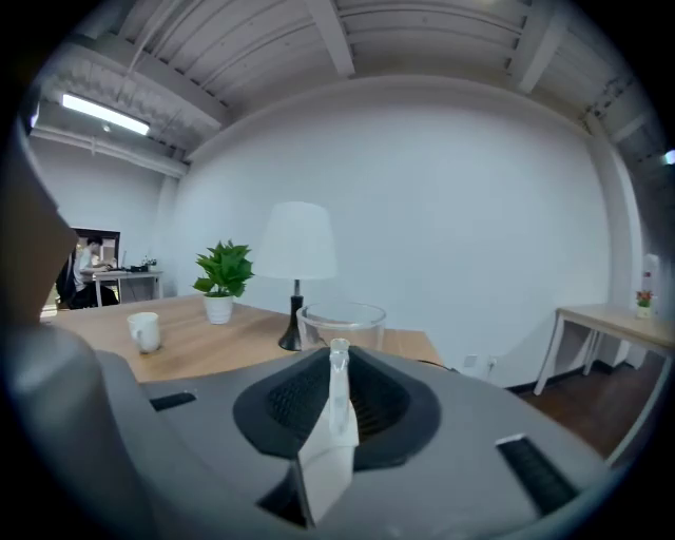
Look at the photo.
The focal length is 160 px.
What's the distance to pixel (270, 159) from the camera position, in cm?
Around 112 cm.
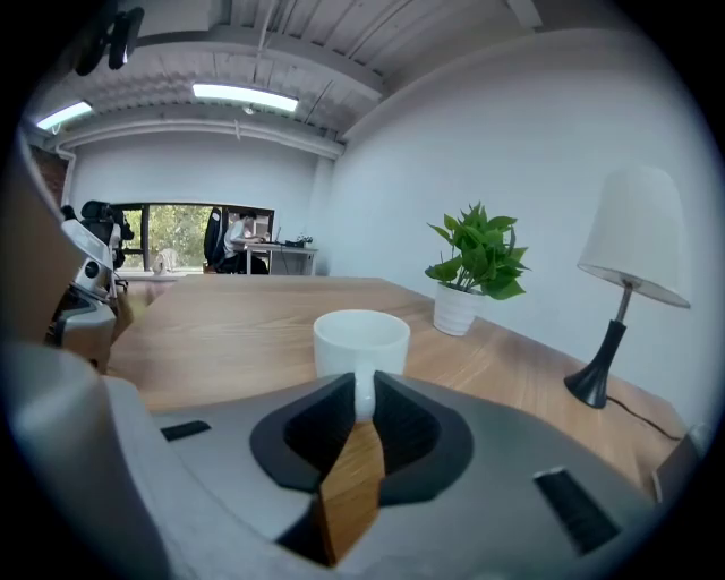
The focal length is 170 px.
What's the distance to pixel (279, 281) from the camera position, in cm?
Around 53 cm.
